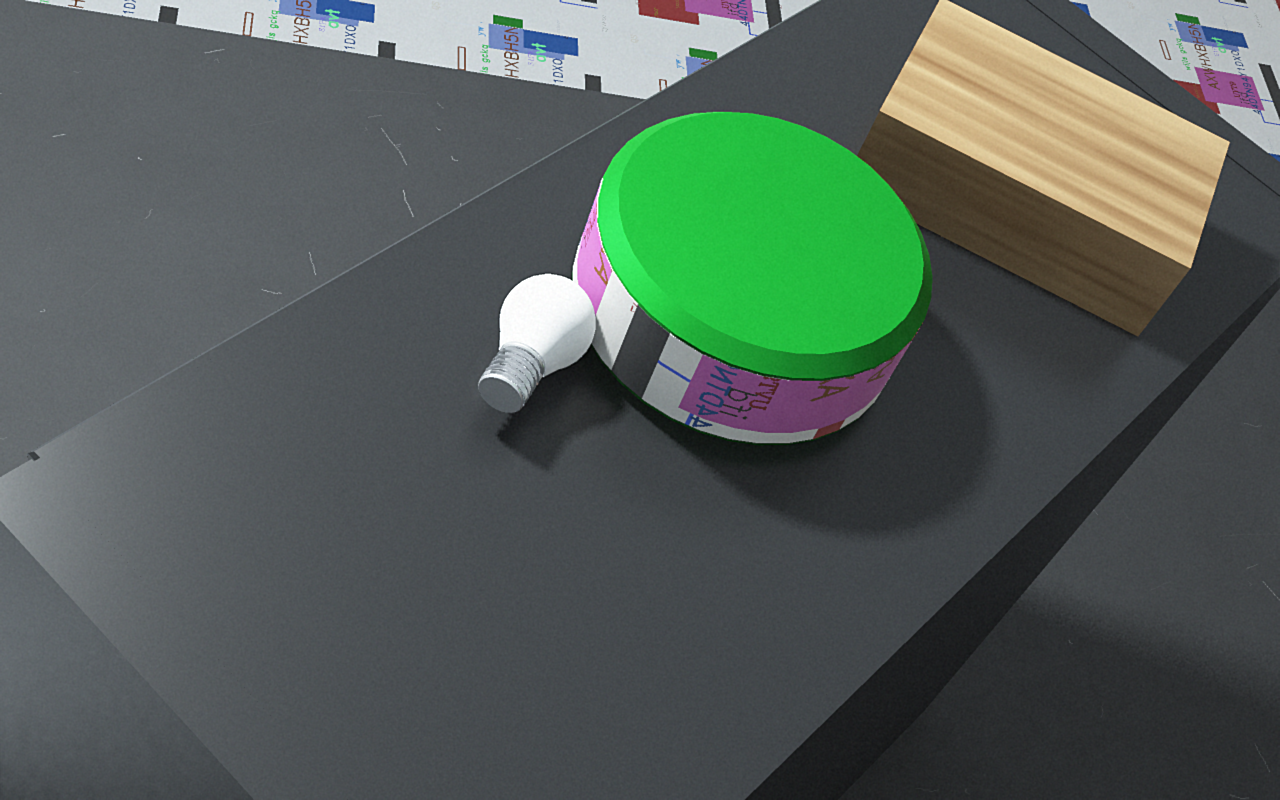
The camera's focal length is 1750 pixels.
### the block seen at (x=1045, y=167) further than 0.2 m from cam
Answer yes or no.
yes

### How far off is the bulb seen at (x=537, y=338) from whoever took this picture?
about 0.403 m

### Compare the spot at pixel (x=891, y=734) with the spot at pixel (x=716, y=551): which one is closer to the camera?
the spot at pixel (x=716, y=551)

### Which has the larger depth value, the spot at pixel (x=979, y=640) or the spot at pixel (x=727, y=651)?
the spot at pixel (x=979, y=640)

### I'd like the distance from the camera to the can seen at (x=751, y=277).
about 0.409 m

### Estimate the distance from the camera to the spot at pixel (x=774, y=127).
about 0.442 m

### What's the camera depth reading for the spot at pixel (x=940, y=294)?
about 0.473 m

### What is the true 3D distance from the block seen at (x=1045, y=167) to the spot at pixel (x=774, y=127)?
about 0.080 m

